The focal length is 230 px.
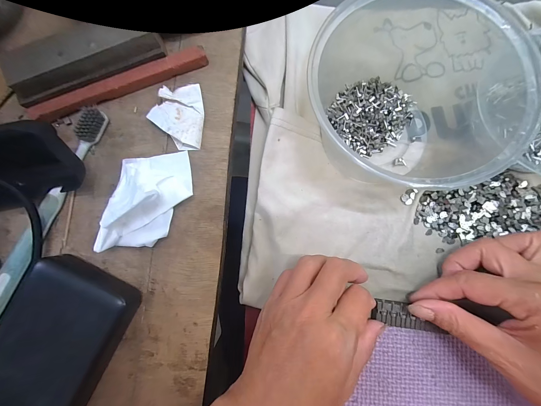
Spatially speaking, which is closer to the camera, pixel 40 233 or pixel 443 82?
pixel 40 233

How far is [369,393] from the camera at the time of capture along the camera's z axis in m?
0.198

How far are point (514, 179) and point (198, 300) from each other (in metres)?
0.288

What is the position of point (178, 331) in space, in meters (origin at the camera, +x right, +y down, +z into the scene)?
(-0.070, 0.098, 0.179)

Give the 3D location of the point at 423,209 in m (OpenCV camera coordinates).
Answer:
(0.135, 0.006, 0.206)

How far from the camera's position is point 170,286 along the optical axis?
0.182 meters

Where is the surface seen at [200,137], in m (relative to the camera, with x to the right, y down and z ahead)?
(-0.057, -0.053, 0.190)

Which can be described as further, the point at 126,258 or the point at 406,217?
the point at 406,217

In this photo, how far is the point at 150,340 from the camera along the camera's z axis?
0.178 m

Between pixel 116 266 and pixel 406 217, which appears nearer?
pixel 116 266

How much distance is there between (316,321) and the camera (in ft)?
0.474

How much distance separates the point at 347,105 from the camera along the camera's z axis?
219 mm

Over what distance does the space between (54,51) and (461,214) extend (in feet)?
1.123

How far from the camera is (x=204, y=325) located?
180 mm

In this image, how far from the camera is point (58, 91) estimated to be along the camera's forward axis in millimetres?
181

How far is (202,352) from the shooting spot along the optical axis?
0.583 ft

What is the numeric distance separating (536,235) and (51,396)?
0.356 metres

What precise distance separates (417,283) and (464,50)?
23.0 centimetres

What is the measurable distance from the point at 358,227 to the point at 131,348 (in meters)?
0.207

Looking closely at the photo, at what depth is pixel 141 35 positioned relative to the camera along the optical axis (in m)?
0.171

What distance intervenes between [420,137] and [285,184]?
140 mm
